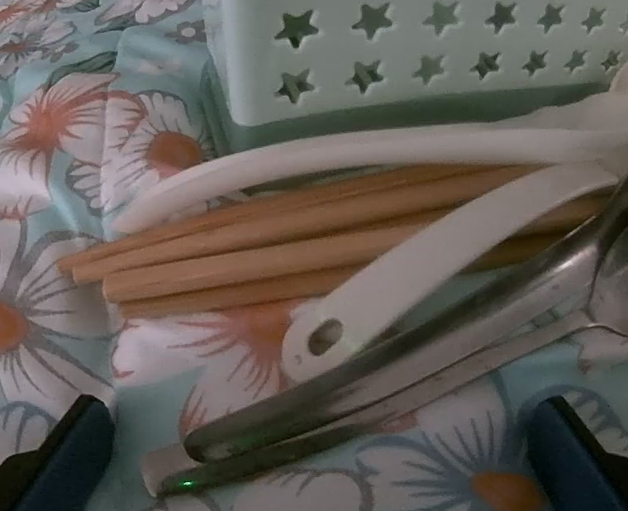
### The surface at (99, 490) closer than the surface at (172, 138)? Format: JSON
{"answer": true}

### depth of the surface at (44, 374)
I need it in mm. Format: JSON
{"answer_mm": 117}

### Of the two, the surface at (145, 336) and the surface at (208, 485), which one is farther back? Format: JSON
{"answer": "surface at (145, 336)"}

### Determine whether the surface at (586, 169) is positioned at a distance of less than 280 mm from the camera. Format: JSON
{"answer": true}

### How far away does the surface at (84, 277) sit from the point where this was shot? I need it in mm. Format: JSON
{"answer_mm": 125}

